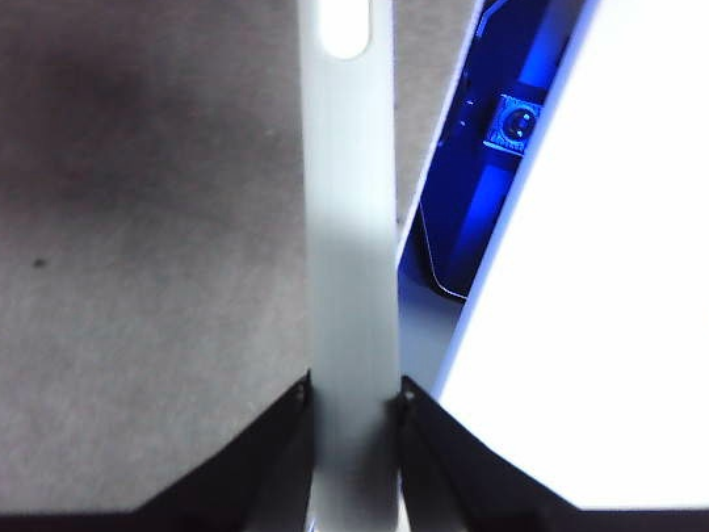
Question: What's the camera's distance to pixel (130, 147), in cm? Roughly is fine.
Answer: 26 cm.

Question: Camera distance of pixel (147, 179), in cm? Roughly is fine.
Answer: 26 cm.

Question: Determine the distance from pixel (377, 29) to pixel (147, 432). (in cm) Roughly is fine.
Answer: 24 cm.

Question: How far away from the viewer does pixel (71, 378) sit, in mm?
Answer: 281 mm.

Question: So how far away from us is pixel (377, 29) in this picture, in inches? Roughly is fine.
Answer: 4 in.

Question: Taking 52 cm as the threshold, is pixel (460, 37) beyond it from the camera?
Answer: No.

